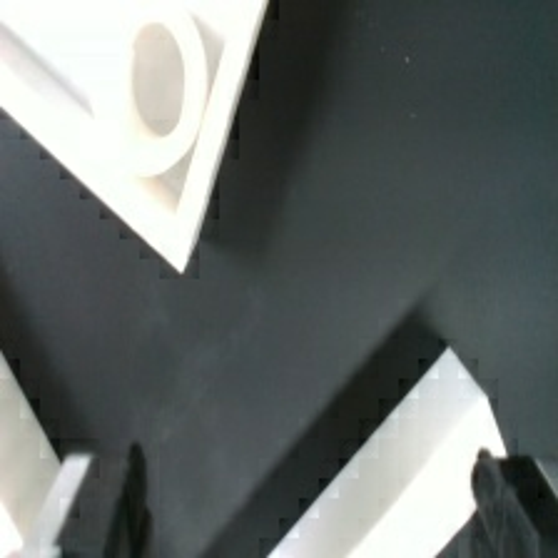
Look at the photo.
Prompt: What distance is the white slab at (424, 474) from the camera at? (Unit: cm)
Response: 14.2

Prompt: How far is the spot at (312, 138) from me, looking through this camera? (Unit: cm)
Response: 15.4

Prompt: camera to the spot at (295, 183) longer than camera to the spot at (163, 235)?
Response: yes

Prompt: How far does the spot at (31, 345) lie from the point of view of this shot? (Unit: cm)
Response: 15.9

